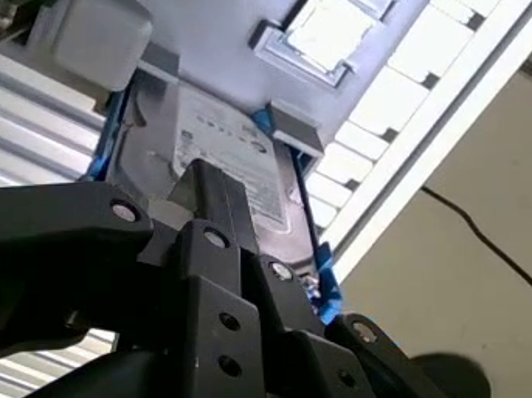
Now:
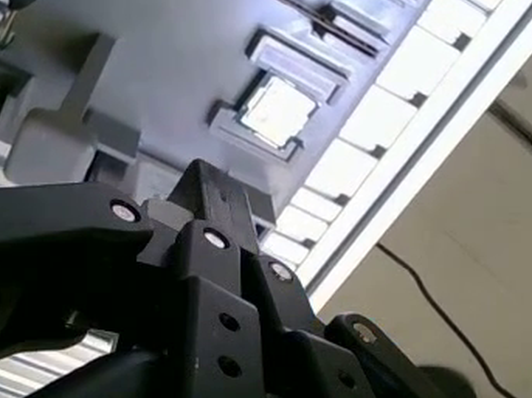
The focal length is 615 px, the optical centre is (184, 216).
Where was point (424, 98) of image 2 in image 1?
[481, 20]
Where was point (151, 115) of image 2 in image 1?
[191, 37]
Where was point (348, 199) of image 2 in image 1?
[396, 134]
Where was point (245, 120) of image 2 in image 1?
[293, 40]
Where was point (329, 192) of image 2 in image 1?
[375, 128]
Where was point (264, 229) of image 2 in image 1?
[310, 161]
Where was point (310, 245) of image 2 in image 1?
[354, 186]
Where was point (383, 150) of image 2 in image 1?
[436, 80]
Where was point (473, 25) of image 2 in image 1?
out of view
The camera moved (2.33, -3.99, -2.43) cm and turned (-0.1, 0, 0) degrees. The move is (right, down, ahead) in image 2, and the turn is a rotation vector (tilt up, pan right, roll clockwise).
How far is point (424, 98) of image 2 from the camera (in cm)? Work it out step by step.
Same point in image 1: (481, 20)
Lens distortion: small
With the camera's turn undone = (481, 20) rotated by (0.1, 0, 0) degrees = (481, 19)
Disparity in y = 19 - 98 = -79 px
Pixels from centre = 19 - 216 = -197 px
Depth = (focal length · move down - pixels from centre · move ahead) / disparity = (615 · (-3.99) - (-197) · (-2.43)) / (-79) = (-2453.85 - 478.71) / (-79) = -2932.56 / (-79) = 37.1 cm
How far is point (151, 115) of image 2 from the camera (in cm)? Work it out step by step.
Same point in image 1: (191, 37)
Lens distortion: small
With the camera's turn undone = (191, 37) rotated by (0.1, 0, 0) degrees = (191, 36)
Disparity in y = 36 - 115 = -79 px
Pixels from centre = 36 - 216 = -180 px
Depth = (focal length · move down - pixels from centre · move ahead) / disparity = (615 · (-3.99) - (-180) · (-2.43)) / (-79) = (-2453.85 - 437.4) / (-79) = -2891.25 / (-79) = 36.6 cm
